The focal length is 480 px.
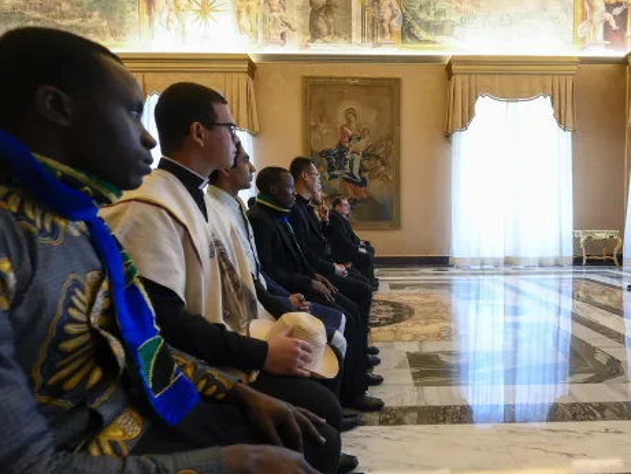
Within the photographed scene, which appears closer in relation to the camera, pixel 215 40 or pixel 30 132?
pixel 30 132

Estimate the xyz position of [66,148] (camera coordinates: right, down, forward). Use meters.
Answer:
(-0.41, -0.15, 0.83)

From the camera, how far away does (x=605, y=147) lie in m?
8.68

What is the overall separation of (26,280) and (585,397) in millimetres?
2555

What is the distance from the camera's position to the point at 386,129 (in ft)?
29.1

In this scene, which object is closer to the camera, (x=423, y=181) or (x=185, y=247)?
(x=185, y=247)

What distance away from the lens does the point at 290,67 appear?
886 cm

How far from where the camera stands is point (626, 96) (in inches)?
333

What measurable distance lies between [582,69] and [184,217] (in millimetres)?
9416

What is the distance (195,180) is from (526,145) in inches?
332

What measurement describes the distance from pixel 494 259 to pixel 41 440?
8.91m

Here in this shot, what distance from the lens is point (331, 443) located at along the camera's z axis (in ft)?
3.83

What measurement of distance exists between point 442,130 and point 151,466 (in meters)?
8.86

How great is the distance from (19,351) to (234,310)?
0.88 metres

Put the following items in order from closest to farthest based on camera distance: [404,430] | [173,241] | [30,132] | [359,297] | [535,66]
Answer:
[30,132], [173,241], [404,430], [359,297], [535,66]

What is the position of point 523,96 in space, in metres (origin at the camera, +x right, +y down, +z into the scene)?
(3.79, -2.56, 8.42)

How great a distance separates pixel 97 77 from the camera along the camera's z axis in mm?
827

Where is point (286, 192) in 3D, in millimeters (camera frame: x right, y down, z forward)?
(-155, -250, 2699)

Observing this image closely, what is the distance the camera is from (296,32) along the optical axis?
29.1ft

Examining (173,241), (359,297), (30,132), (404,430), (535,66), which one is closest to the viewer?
(30,132)

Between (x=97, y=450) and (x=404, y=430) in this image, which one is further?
(x=404, y=430)

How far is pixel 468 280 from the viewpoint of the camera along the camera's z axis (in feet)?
23.0

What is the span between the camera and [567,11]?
8.46m
